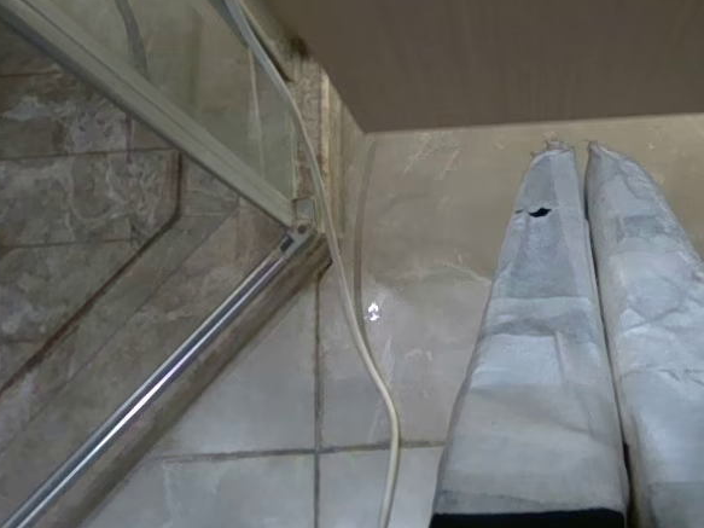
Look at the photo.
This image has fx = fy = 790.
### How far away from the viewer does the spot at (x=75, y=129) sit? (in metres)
0.747

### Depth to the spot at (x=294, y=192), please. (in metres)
0.666

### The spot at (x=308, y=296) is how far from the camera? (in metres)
0.691

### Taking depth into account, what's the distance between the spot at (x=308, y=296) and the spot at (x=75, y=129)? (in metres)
0.256

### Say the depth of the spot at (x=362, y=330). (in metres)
0.677

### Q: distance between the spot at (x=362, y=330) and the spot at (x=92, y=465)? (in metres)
0.226

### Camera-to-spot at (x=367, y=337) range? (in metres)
0.675

